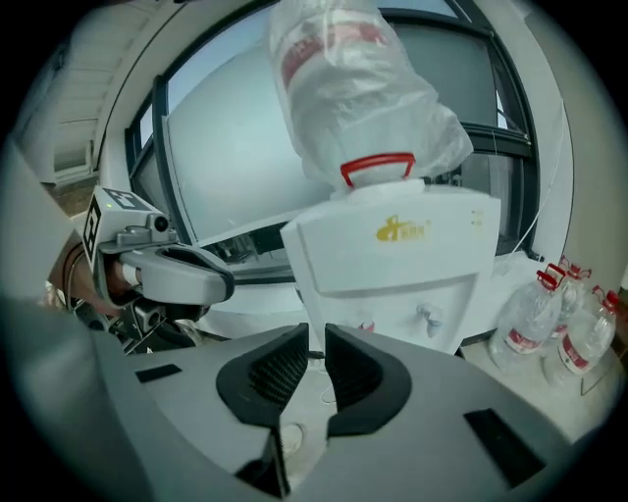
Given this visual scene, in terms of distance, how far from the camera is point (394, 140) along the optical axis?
15.3 cm

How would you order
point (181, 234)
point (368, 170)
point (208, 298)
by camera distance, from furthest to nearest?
point (181, 234) → point (368, 170) → point (208, 298)

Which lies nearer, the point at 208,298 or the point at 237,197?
the point at 208,298

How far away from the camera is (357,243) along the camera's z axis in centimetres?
16.4

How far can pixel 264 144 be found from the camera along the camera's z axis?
2.307 ft

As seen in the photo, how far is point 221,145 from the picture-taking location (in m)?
0.737

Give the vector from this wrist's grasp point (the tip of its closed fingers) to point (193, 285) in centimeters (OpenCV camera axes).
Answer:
(-8.4, -2.7, -1.5)

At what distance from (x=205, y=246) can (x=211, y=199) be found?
44.0 centimetres

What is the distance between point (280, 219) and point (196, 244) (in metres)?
0.855

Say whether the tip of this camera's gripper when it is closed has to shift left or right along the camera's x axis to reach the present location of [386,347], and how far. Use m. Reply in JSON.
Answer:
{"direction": "right", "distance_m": 0.045}

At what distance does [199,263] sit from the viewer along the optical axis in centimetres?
13.1

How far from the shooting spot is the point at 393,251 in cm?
15.6

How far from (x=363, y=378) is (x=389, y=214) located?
146mm

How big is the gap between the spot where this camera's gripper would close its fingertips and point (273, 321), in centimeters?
72.8

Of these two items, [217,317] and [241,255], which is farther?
[241,255]

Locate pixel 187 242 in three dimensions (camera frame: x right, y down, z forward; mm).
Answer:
(-1108, -77, 1048)

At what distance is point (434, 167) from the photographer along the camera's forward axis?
170mm

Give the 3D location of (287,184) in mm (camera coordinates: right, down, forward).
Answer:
(-159, -378, 789)

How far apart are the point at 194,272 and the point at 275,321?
2.389 ft

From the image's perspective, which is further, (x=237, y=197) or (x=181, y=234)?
(x=181, y=234)

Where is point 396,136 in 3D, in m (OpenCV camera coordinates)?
(0.104, -0.148, 0.149)

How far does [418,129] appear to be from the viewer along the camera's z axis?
0.444 feet

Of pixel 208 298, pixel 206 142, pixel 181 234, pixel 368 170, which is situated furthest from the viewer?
pixel 181 234

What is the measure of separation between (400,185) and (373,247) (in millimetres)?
108

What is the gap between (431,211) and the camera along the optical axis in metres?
0.135

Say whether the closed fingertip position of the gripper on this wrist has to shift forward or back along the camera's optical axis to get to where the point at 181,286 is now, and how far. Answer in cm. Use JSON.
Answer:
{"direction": "back", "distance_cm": 2.0}

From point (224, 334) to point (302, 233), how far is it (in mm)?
1204
